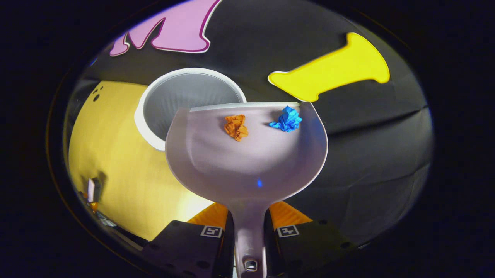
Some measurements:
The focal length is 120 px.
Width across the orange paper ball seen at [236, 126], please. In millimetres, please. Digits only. 29
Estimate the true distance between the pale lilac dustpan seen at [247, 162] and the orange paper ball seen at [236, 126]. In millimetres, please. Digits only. 56
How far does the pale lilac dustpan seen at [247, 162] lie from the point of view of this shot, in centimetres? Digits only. 16.2
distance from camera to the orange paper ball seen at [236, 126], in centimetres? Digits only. 16.6
